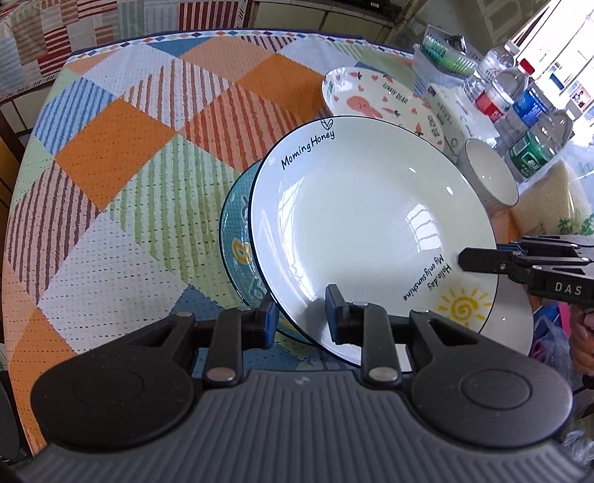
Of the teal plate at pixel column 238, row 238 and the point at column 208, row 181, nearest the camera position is the teal plate at pixel column 238, row 238.
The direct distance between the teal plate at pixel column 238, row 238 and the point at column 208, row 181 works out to 9.2 centimeters.
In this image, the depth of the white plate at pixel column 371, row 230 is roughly 19.2 centimeters.
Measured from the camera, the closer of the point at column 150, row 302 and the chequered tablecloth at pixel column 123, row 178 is the point at column 150, row 302.
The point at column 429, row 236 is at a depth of 20.0 centimeters.
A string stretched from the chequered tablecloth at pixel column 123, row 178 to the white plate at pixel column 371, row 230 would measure 24.9 centimeters.
